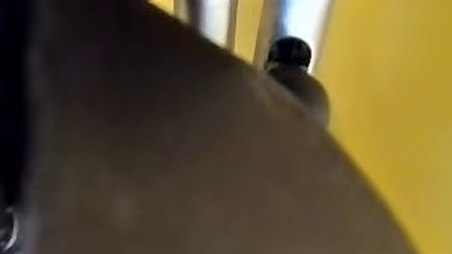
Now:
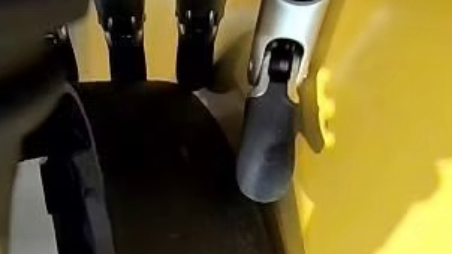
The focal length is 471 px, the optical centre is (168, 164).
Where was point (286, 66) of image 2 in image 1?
moved
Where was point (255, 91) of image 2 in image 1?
moved
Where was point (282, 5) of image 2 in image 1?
on the gripper
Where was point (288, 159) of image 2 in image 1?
moved
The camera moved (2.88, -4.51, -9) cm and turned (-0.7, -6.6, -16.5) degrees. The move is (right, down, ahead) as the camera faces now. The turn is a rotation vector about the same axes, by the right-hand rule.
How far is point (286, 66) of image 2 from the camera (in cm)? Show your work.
Same point in image 1: it moved, so can't triangulate
Depth by eye ≈ 11.6 cm
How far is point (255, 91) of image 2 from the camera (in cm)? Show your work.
Same point in image 1: it moved, so can't triangulate
Depth by eye ≈ 11.9 cm
